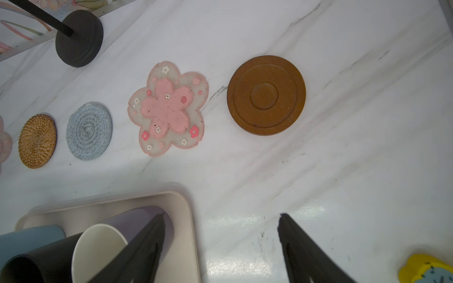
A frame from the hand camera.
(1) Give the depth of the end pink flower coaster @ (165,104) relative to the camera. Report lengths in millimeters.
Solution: 274 mm
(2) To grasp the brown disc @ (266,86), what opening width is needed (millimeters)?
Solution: 108 mm
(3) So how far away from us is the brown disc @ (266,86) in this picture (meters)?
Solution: 0.231 m
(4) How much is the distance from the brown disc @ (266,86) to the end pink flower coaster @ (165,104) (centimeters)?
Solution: 16.8 cm
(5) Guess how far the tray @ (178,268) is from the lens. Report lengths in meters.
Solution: 0.237 m
